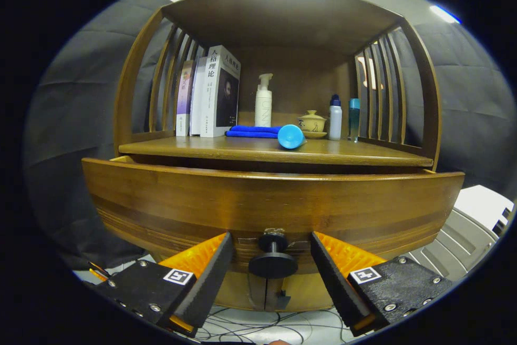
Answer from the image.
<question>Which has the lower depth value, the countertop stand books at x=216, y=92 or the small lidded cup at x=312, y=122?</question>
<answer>The countertop stand books.</answer>
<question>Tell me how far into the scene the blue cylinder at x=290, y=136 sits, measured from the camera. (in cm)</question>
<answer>It's 20.2 cm away.</answer>
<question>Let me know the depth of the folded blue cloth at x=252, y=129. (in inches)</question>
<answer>I'd say 15.2 in.</answer>
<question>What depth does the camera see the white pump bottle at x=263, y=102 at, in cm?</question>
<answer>41.6 cm from the camera.</answer>
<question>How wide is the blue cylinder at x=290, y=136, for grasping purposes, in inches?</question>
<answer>1.2 in, roughly.</answer>
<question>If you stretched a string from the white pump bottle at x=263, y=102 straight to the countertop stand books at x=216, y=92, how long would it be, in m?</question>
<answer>Close to 0.127 m.</answer>
